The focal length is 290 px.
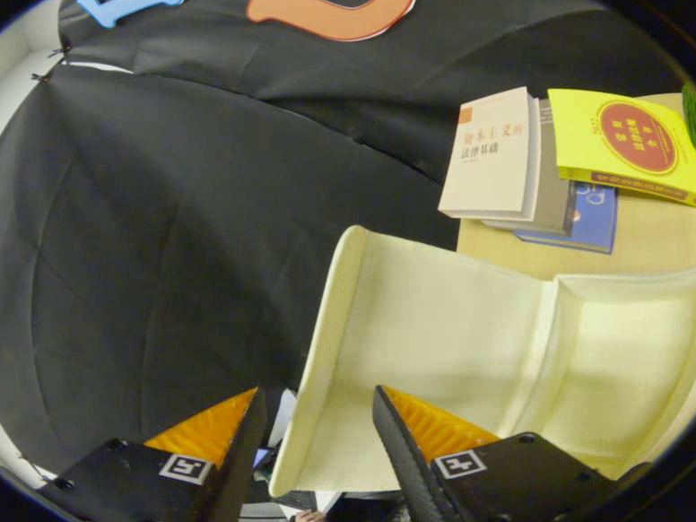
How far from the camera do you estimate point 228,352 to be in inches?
28.50

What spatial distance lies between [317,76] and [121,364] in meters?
1.044

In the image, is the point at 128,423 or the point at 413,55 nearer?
the point at 413,55

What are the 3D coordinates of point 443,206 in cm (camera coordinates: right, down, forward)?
(16.7, -10.7, 47.5)

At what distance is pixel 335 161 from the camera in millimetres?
787

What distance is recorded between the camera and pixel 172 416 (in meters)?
0.651

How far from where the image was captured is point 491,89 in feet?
1.507

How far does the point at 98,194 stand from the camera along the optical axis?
54.1 cm

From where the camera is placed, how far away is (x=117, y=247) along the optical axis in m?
0.580

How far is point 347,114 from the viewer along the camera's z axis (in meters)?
0.701

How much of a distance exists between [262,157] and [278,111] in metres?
0.175

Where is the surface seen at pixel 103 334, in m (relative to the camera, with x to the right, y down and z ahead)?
(-0.675, 0.236, 0.562)

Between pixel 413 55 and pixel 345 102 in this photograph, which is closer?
pixel 413 55

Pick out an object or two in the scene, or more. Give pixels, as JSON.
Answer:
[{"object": "cream storage box", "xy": [639, 356]}, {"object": "wooden table", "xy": [648, 244]}]

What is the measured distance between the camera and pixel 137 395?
23.78 inches

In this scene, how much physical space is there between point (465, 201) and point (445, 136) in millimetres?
383

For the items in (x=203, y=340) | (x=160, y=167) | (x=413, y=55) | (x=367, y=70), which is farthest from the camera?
(x=203, y=340)

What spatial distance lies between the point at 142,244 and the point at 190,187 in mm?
214
